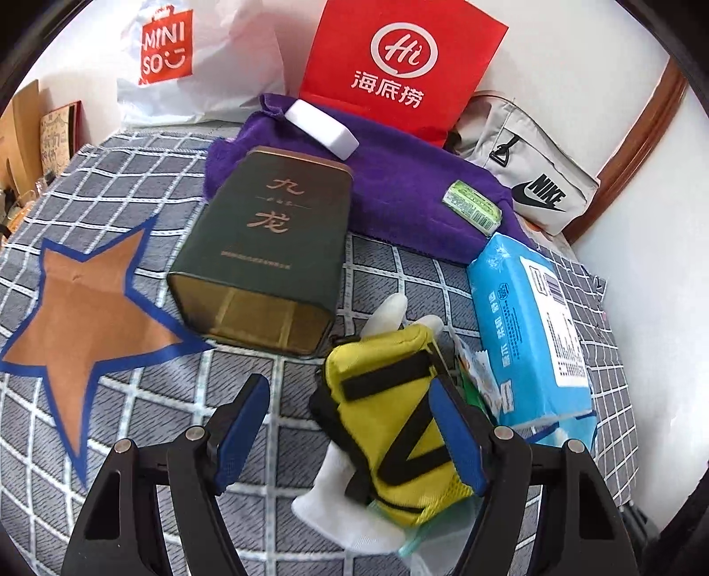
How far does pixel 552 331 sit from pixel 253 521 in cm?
23.1

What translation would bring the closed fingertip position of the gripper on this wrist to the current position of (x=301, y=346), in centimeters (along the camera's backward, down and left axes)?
(-1.6, -1.4, 2.7)

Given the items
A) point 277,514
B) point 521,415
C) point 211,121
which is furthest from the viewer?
point 211,121

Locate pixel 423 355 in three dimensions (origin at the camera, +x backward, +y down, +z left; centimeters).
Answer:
(-13.7, 2.5, -3.8)

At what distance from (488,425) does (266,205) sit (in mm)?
137

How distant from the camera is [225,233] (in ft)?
0.37

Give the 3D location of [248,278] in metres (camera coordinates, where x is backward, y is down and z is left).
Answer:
(-0.105, -0.012, 0.041)

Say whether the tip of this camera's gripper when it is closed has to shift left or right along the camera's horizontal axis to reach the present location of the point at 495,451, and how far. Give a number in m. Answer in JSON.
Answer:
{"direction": "right", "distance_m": 0.043}

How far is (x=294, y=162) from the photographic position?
157mm

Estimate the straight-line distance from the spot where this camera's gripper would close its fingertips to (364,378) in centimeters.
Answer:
1.0

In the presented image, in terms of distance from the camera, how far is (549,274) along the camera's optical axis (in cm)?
20.6

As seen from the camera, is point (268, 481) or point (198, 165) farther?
point (198, 165)

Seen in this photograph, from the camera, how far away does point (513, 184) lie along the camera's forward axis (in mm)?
359

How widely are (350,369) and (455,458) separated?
0.201ft

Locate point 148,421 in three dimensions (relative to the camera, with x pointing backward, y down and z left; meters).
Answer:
(-0.108, 0.061, 0.109)

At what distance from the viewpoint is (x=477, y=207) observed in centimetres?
28.6

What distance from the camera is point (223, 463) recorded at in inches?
2.47

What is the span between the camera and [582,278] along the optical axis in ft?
1.30

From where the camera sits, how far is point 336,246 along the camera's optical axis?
131mm

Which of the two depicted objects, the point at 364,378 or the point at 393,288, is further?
the point at 393,288

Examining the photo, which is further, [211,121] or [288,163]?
[211,121]

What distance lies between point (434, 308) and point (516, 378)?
86 millimetres

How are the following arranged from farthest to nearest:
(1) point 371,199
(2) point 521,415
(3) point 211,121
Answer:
(3) point 211,121 > (1) point 371,199 > (2) point 521,415

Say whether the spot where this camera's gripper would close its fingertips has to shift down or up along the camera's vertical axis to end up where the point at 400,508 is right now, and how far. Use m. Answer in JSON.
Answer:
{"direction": "down", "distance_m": 0.057}

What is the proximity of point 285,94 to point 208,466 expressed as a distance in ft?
1.41

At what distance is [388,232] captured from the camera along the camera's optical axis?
22.3 centimetres

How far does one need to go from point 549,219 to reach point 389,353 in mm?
495
